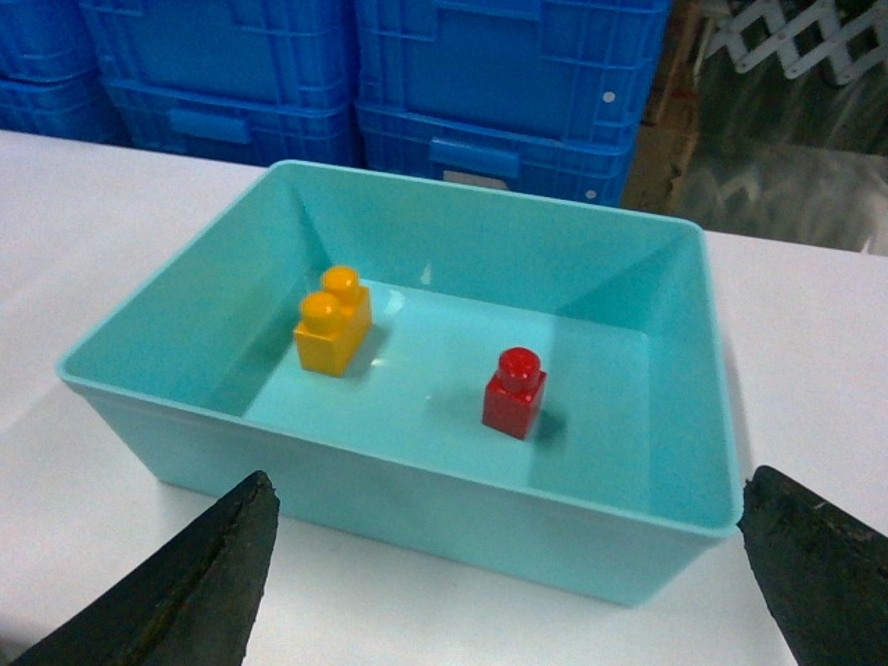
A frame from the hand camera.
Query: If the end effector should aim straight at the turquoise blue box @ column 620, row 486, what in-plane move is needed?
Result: 91 millimetres to the right and 174 millimetres down
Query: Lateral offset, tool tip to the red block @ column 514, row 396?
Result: 26 millimetres to the right
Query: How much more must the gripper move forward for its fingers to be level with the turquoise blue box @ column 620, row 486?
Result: About 176 millimetres
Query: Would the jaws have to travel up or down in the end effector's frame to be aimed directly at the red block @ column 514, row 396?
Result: Down
